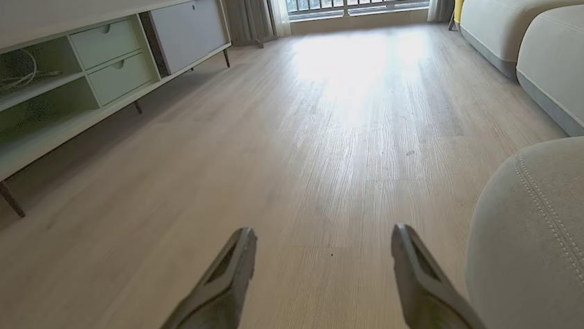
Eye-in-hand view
Operator: How much distance separates the camera from the spot at pixel (359, 48)? Measure in feet. Just the number.
Robot: 8.8
Operator: If I'm looking through this camera, how far away is the spot at pixel (162, 22)? Measure in feet. Just the number.
Robot: 6.1
Operator: I'd like to know the distance between the spot at pixel (406, 60) and the spot at pixel (69, 48). Measure in feet. Just the number.
Robot: 5.8
Operator: Give me the range from the camera to the spot at pixel (234, 214). Measure in feet. Just the number.
Robot: 3.3
Operator: In this picture, how far from the camera is the spot at pixel (218, 165)? Measure in feet. Just the number.
Robot: 4.2
Operator: Report the depth value at the spot at pixel (406, 60). Measure in feet. Just the number.
Robot: 7.0
Operator: dist the spot at pixel (359, 48) to the spot at pixel (218, 165)? Measure in feet. Just the number.
Robot: 6.0
Operator: Checking: how far is the spot at pixel (234, 214) from the spot at pixel (162, 22)? Measure in feet. Just the number.
Robot: 4.4
